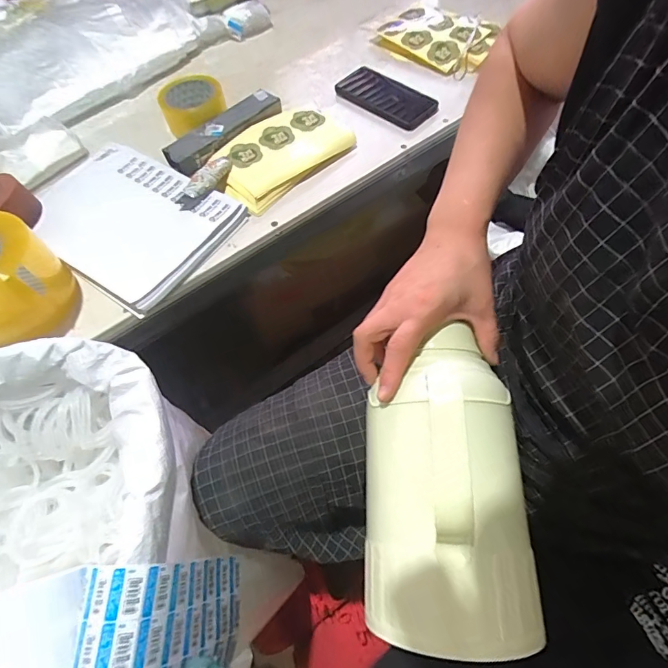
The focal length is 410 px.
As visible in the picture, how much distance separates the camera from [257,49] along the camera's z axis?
81.4cm

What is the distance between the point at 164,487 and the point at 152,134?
0.62m

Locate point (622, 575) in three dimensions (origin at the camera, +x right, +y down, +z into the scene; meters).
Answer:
(0.252, 0.211, 0.361)

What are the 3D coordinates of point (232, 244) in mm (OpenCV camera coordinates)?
(-138, -122, 561)

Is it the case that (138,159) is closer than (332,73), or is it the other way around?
(138,159)

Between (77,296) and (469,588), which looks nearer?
(469,588)

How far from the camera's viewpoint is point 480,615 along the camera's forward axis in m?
0.27

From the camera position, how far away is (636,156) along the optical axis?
0.23 metres

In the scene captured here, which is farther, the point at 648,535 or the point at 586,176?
the point at 648,535

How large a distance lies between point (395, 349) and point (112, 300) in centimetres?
38.4

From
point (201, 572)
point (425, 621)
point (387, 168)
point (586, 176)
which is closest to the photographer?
point (586, 176)

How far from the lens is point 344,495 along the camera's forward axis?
451 millimetres

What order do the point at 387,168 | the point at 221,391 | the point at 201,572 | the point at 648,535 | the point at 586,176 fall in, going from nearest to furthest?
the point at 586,176 → the point at 648,535 → the point at 201,572 → the point at 387,168 → the point at 221,391

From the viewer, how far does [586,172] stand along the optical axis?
251mm

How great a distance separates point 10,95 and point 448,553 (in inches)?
38.16

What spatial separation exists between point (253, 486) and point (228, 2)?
0.91m

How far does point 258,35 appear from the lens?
32.52 inches

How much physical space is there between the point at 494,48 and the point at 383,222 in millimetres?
586

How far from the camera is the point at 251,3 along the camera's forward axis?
82.7 cm

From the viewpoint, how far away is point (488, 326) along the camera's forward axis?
0.37m

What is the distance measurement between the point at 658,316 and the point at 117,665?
43.0 cm

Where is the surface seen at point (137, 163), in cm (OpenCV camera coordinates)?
(-30.1, -26.1, 63.1)

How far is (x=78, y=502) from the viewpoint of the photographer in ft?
1.45
